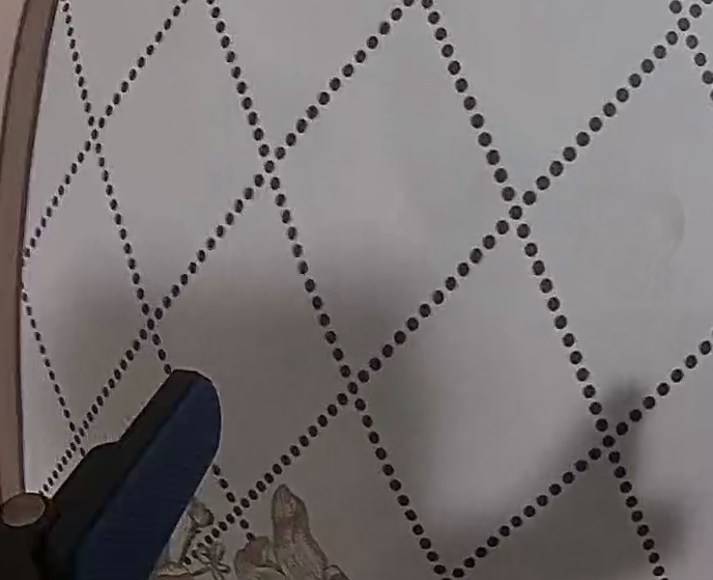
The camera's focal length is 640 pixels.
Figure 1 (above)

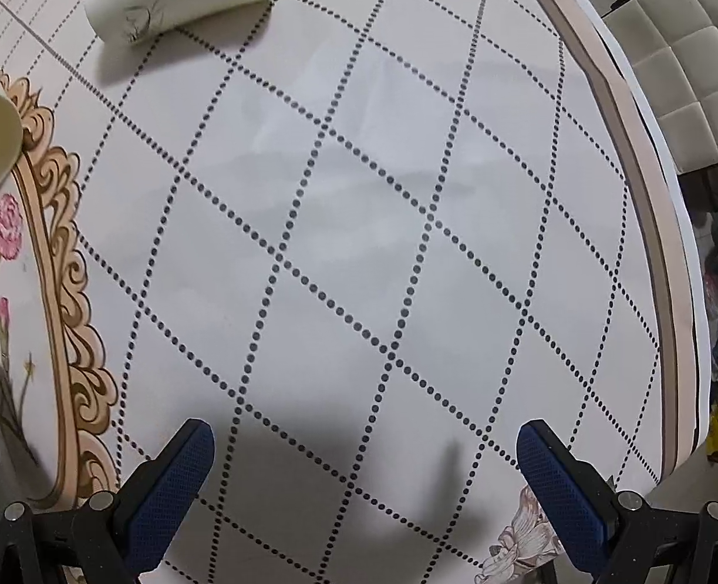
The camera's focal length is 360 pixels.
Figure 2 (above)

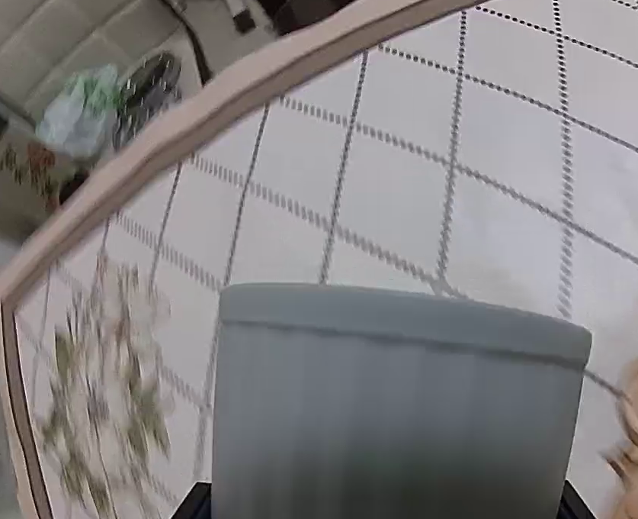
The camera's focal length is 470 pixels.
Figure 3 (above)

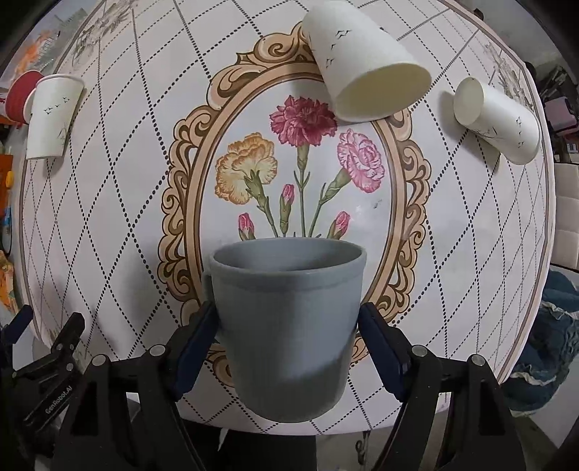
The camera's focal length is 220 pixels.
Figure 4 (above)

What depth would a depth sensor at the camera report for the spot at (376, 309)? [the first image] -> 164 millimeters
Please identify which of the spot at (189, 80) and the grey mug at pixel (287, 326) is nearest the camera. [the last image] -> the grey mug at pixel (287, 326)
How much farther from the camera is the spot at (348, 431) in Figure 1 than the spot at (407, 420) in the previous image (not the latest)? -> 107 millimeters
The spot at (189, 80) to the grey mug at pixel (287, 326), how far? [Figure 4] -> 195 millimeters
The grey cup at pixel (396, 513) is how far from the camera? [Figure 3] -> 64 millimeters
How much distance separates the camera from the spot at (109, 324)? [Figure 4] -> 166 millimeters
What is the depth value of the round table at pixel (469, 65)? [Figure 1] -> 147 millimeters
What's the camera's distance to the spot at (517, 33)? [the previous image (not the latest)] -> 240 millimeters
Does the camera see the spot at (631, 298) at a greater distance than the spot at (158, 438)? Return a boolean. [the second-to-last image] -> false
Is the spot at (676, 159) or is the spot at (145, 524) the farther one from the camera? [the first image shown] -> the spot at (676, 159)
